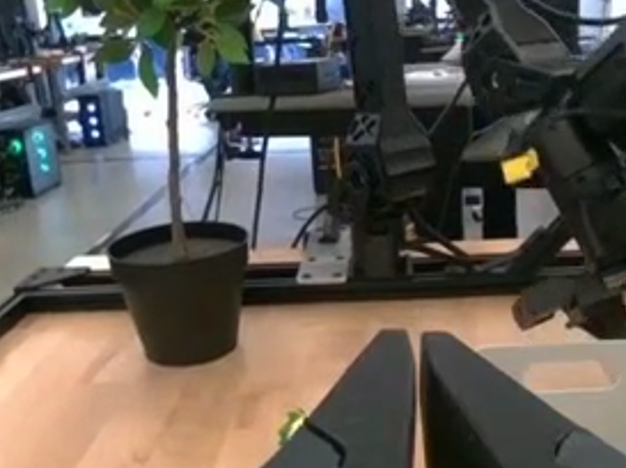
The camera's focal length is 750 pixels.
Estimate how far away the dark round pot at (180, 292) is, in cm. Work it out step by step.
True span ≈ 9.5 cm
Opposite edges: (124, 293), (241, 293)
Span in pixels = 241 - 124 = 117 px
Distance from the camera = focal length · true span / span in pixels = 750 · 9.5 / 117 = 60.9 cm
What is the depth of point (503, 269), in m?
0.73
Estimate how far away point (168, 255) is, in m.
0.66
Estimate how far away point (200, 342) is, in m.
0.62
